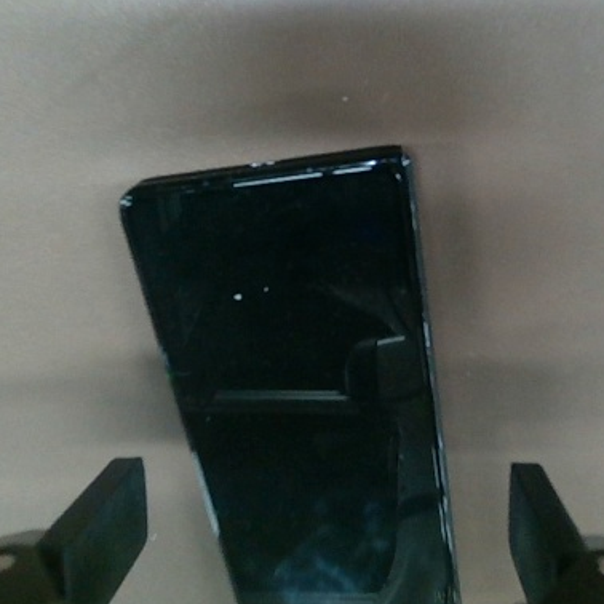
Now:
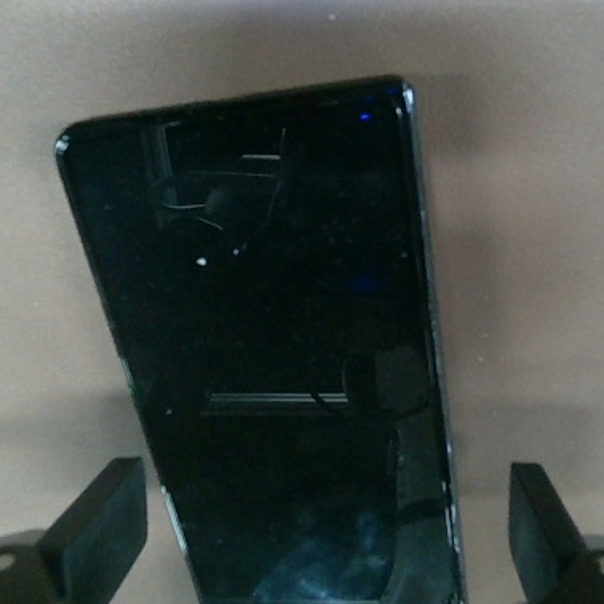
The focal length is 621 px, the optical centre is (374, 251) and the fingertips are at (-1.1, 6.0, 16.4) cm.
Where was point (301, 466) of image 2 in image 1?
[316, 462]
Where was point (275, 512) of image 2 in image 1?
[295, 501]
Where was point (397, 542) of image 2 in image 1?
[398, 529]
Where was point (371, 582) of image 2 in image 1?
[376, 561]
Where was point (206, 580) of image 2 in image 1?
[236, 561]
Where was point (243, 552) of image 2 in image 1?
[268, 536]
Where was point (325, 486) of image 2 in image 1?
[336, 479]
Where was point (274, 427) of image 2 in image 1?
[292, 426]
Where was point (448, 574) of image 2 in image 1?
[444, 563]
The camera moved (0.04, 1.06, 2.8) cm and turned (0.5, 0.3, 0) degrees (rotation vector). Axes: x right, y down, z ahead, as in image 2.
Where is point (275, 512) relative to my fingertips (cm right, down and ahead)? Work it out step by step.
In image 1: (295, 501)
Lens distortion: small
With the camera's turn undone = (295, 501) rotated by (-0.5, -0.3, 0) degrees = (291, 507)
Parallax in x = 291 - 275 = 16 px
Pixels from centre = 291 - 374 = -83 px
Depth = (focal length · move right - pixels from centre · move ahead) / parallax = (621 · 0.04 - (-83) · 2.8) / 16 = (24.84 - (-232.4)) / 16 = 257.24 / 16 = 16.1 cm
Right of the camera = (x - centre x) · depth / focal length = (275 - 374) · 16.1 / 621 = -2.6 cm
Down from the camera = (y - centre y) · depth / focal length = (512 - 251) · 16.1 / 621 = 6.8 cm
From the fingertips = (right, down, depth) - fingertips = (-2.6, 6.8, 16.1) - (-1.1, 6.0, 16.4) = (-1.5, 0.8, -0.3) cm
Between the fingers? yes
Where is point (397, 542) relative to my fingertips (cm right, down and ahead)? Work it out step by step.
In image 1: (398, 529)
Lens distortion: small
With the camera's turn undone = (398, 529) rotated by (-0.5, -0.3, 0) degrees = (395, 535)
Parallax in y = 535 - 542 = -7 px, too small to triangulate
Depth ≈ 15.7 cm
Right of the camera = (x - centre x) · depth / focal length = (397 - 374) · 15.7 / 621 = 0.6 cm
Down from the camera = (y - centre y) · depth / focal length = (542 - 251) · 15.7 / 621 = 7.4 cm
From the fingertips = (right, down, depth) - fingertips = (0.6, 7.4, 15.7) - (-1.1, 6.0, 16.4) = (1.7, 1.4, -0.7) cm
Between the fingers? maybe
